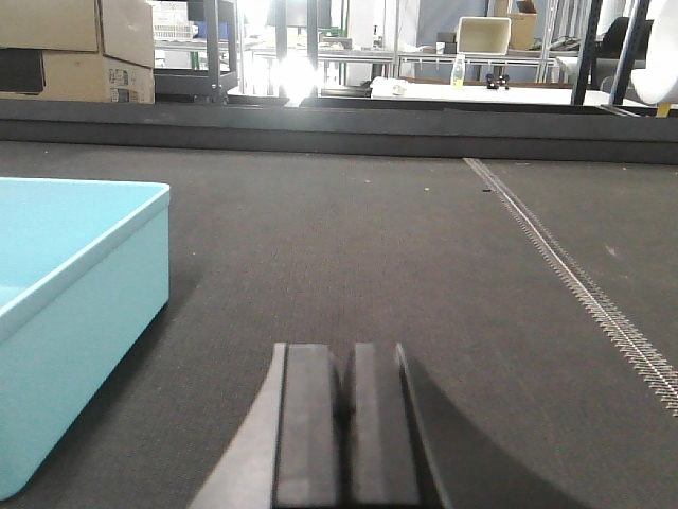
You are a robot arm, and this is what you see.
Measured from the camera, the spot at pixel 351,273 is 19.9 in away.
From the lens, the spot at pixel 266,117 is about 36.9 in away.
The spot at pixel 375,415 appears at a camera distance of 3.4 in.
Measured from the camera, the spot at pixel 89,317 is 12.4 in away.
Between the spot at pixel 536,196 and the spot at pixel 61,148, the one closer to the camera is the spot at pixel 536,196.
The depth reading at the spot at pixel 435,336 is 16.1 in.
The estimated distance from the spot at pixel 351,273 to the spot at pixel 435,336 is 4.9 in.
